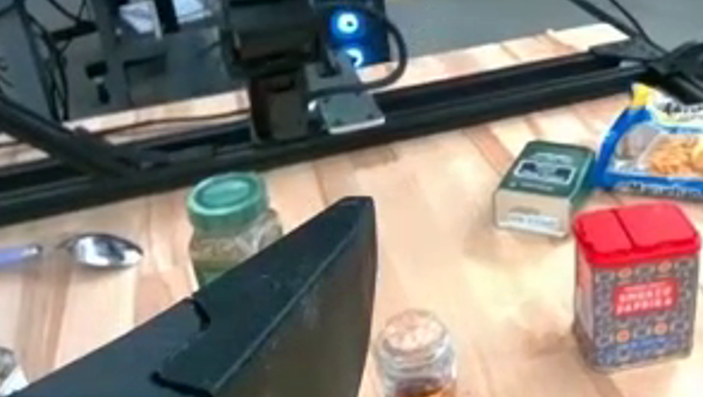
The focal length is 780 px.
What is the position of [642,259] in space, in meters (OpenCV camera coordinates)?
(0.155, 0.033, 0.402)

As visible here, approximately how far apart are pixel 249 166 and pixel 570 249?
0.294 metres

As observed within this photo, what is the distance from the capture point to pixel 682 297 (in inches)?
16.42

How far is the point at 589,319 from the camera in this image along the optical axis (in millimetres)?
433

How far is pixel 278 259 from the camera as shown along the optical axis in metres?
0.088

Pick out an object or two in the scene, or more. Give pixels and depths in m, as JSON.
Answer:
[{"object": "small amber jar", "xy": [417, 369], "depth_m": 0.405}, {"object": "red box", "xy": [639, 278], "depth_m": 0.408}]

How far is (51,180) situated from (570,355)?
18.11 inches

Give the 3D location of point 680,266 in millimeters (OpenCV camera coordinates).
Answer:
(178, 38, 405)

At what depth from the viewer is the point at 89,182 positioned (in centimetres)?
68.9

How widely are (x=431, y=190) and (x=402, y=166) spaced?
0.047 metres

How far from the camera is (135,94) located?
7.013 ft

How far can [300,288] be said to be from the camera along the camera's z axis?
0.081m

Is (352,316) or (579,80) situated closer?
(352,316)

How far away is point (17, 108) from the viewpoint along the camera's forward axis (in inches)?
25.37

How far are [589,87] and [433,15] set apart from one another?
272.0 centimetres

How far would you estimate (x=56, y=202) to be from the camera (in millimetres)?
683

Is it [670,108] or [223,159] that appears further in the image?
[223,159]
